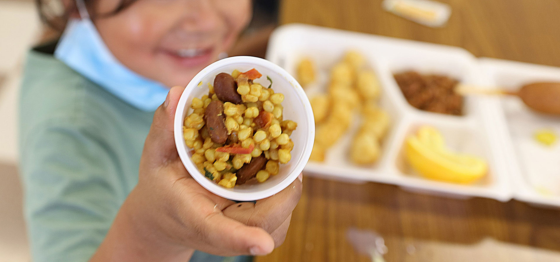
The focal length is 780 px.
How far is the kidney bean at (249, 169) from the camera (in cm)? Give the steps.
Edge pixels: (235, 183), (266, 159)
Physical span ≈ 2.9 cm
Span in pixels = sqrt((266 - 235)^2 + (183 - 159)^2) = 39 px
Depth = focal length * physical span / span in pixels = 780 * 2.9 / 39 = 58.0 cm
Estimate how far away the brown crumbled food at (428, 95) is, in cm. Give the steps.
Edge pixels: (399, 88), (463, 96)
Physical span ≈ 6.7 cm
Span in pixels = sqrt((463 - 399)^2 + (96 - 88)^2) = 64 px
Depth = focal length * physical span / span in pixels = 780 * 6.7 / 64 = 81.7 cm
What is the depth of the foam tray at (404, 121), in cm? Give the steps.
Edge pixels: (273, 34), (510, 198)
Physical span ≈ 29.5 cm
Span in pixels = sqrt((510 - 273)^2 + (198 - 34)^2) = 288 px
Depth = focal length * physical span / span in pixels = 780 * 29.5 / 288 = 79.9 cm
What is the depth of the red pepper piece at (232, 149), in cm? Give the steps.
Edge pixels: (215, 150), (253, 148)
Physical span ≈ 2.7 cm
Span in pixels = sqrt((253 - 215)^2 + (150 - 148)^2) = 38 px
Depth = focal length * physical span / span in pixels = 780 * 2.7 / 38 = 55.4 cm
